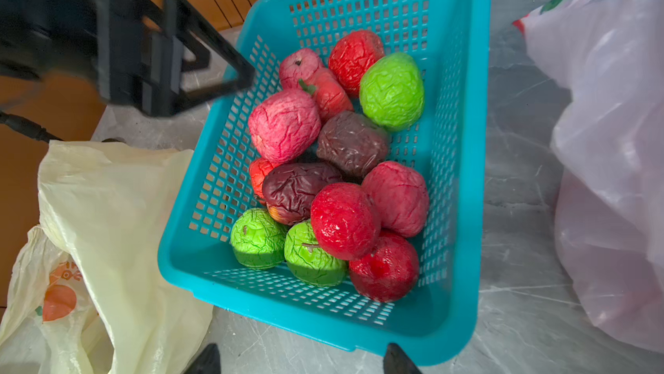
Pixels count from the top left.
- fingertip offset to the teal basket seen at 428,17 (millimetres; use signs: + is right and up and forward): (+142, +136, +301)
- hand lateral shift for the dark wrinkled fruit seen at 294,182 (millimetres; use signs: + is right): -9
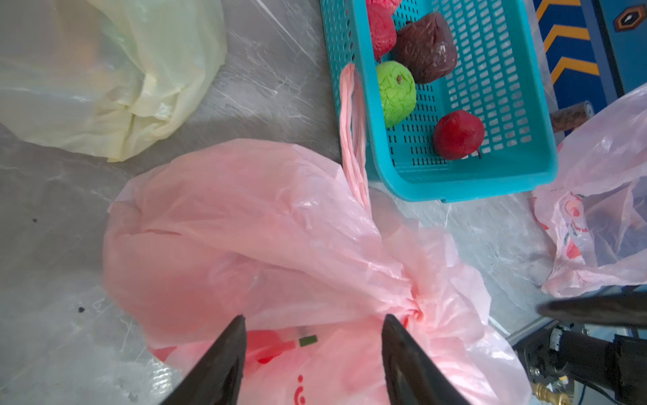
- fingertip offset to the teal basket seen at 493,85 (millimetres; use signs: + is right and up and forward): (+236, +79, +272)
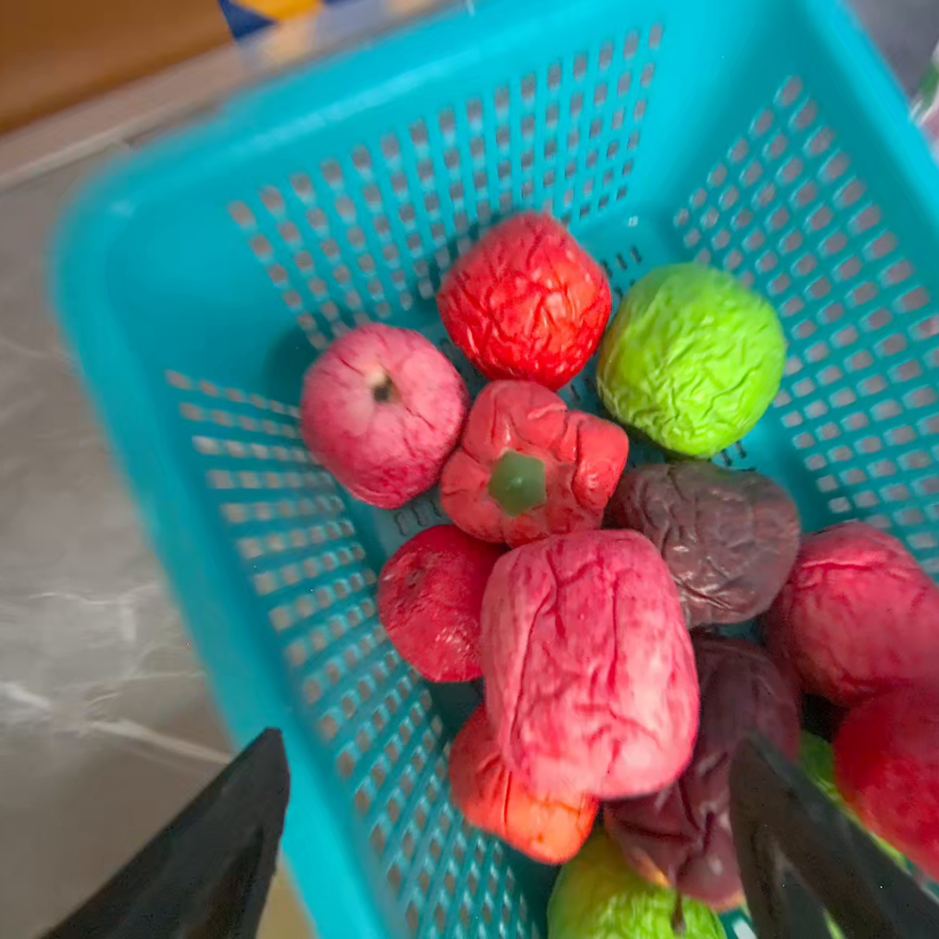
- fingertip offset to the teal basket seen at 710,131 (millimetres; positive means right and up and forward): (+85, +105, +203)
